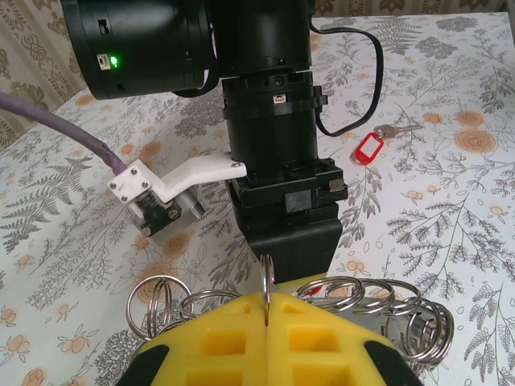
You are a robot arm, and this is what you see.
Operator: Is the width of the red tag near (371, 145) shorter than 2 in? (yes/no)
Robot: Yes.
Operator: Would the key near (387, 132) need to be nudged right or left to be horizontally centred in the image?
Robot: Left.
